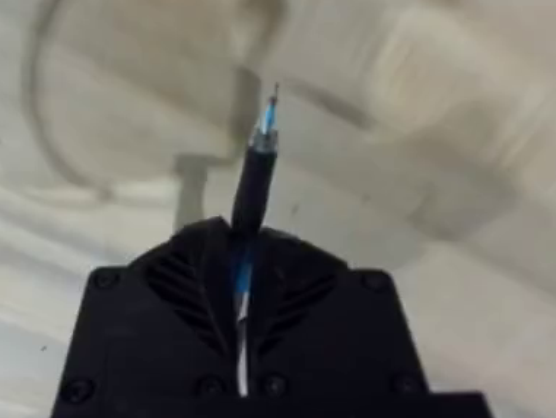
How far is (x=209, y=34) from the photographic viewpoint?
0.22 meters

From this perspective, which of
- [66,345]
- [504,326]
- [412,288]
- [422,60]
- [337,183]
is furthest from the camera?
[504,326]

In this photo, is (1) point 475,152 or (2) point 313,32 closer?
(2) point 313,32

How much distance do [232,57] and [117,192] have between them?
84 millimetres

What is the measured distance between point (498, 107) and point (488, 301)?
121 mm

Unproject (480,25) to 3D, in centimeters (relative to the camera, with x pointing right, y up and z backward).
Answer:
(8.9, 8.1, -24.1)

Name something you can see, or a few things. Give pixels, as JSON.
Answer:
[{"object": "dark pen", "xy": [256, 184]}]

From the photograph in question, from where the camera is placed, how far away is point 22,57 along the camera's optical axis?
8.43 inches

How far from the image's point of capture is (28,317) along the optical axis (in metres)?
0.28

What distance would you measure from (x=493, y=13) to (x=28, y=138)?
212 mm

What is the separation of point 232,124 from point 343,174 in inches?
2.42

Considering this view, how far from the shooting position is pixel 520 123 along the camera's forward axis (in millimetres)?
269

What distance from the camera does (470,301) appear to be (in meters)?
0.32

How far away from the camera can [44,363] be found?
11.49 inches

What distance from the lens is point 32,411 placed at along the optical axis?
1.008 ft

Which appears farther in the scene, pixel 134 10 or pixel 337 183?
pixel 337 183

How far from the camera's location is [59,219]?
25.2 centimetres

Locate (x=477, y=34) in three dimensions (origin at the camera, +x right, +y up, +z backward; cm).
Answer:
(8.8, 7.7, -24.3)
